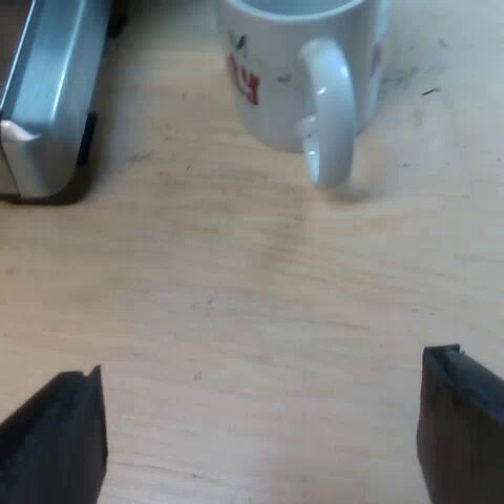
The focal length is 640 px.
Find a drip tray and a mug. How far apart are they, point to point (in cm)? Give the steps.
Drip tray: pixel (41, 95), depth ≈ 32.0 cm
Mug: pixel (268, 74), depth ≈ 30.0 cm
Gap across the image ≈ 11.2 cm
Depth gap = 32.0 - 30.0 = 2.0 cm
Distance = √(gap across the image² + depth gap²) = √(11.2² + 2.0²) = 11.4 cm
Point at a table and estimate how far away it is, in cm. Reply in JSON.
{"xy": [214, 273], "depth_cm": 32.6}
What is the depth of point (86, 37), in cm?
35.4
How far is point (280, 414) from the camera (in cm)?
29.2
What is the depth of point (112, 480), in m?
0.29
